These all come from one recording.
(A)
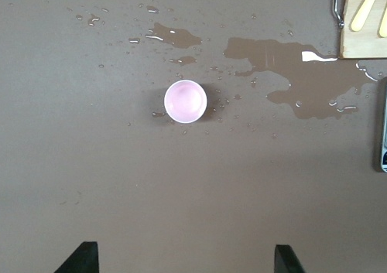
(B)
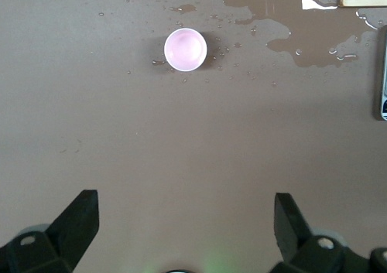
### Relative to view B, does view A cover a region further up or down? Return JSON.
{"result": "up"}

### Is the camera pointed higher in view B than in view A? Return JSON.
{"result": "no"}

